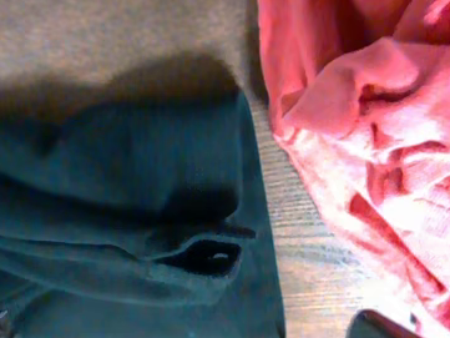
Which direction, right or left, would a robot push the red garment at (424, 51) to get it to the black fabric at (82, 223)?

left

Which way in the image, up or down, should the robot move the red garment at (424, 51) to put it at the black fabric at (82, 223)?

down

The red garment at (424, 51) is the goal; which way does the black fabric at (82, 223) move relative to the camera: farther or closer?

closer

